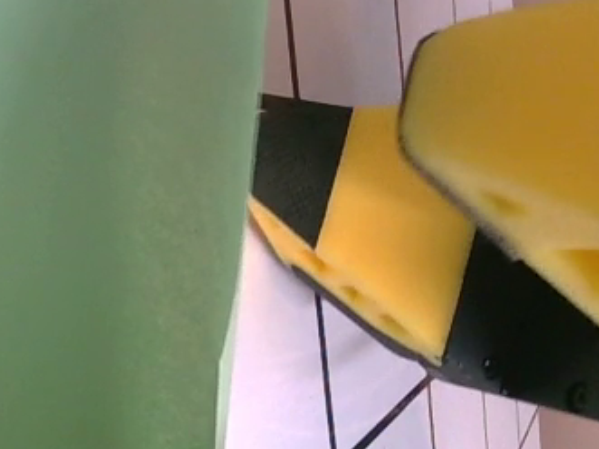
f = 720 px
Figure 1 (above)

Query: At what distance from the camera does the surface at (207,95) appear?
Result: 0.106 metres
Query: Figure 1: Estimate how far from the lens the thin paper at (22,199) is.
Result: 0.090 metres
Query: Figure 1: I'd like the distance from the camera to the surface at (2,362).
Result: 0.087 metres
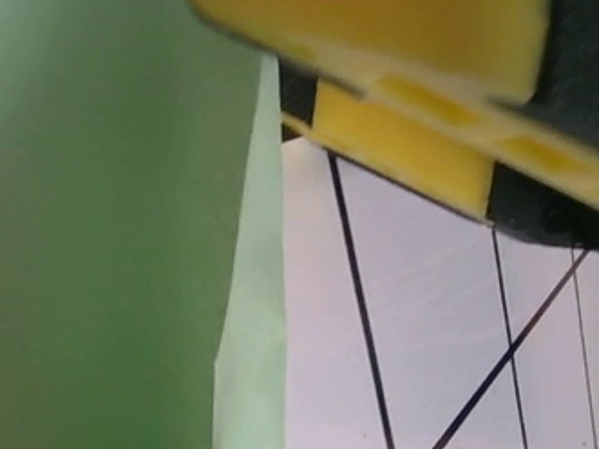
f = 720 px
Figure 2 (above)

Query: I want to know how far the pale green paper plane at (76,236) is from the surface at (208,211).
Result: 0.020 metres
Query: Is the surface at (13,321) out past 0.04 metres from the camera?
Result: yes
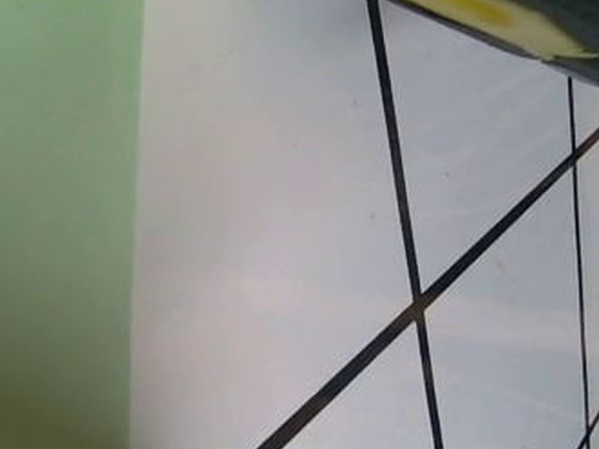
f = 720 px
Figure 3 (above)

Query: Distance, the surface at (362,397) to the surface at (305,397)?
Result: 0.019 metres
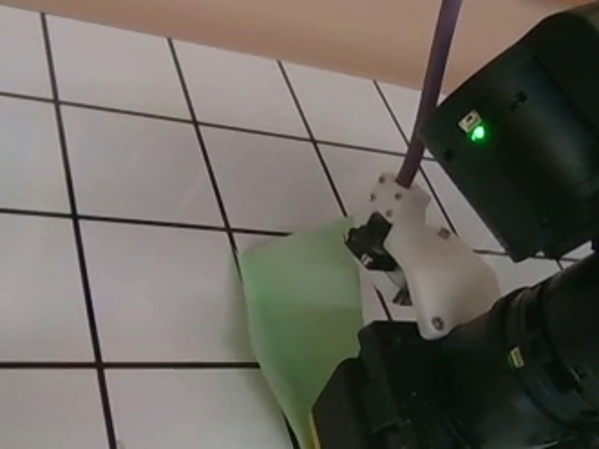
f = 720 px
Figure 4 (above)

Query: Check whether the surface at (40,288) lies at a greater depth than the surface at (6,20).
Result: no
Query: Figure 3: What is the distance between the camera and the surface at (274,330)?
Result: 0.116 metres
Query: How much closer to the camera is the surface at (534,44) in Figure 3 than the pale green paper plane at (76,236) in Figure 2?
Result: 0.026 metres
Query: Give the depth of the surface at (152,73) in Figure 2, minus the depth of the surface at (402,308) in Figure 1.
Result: -0.048 metres
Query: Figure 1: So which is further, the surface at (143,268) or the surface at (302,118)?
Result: the surface at (302,118)
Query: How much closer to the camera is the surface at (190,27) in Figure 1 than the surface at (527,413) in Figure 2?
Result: 0.179 metres
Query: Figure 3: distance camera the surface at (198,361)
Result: 0.102 metres
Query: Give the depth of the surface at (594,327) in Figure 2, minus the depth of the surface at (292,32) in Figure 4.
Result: -0.252 metres
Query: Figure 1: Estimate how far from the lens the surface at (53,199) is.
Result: 0.093 metres
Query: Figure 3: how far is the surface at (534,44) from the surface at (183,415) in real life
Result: 0.064 metres
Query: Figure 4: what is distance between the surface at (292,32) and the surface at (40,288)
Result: 0.359 metres
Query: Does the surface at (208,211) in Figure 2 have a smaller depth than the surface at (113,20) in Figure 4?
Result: yes
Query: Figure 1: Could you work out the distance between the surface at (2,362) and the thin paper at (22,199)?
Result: 0.021 metres
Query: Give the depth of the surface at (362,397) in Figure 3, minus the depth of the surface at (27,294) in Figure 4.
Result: -0.216 metres
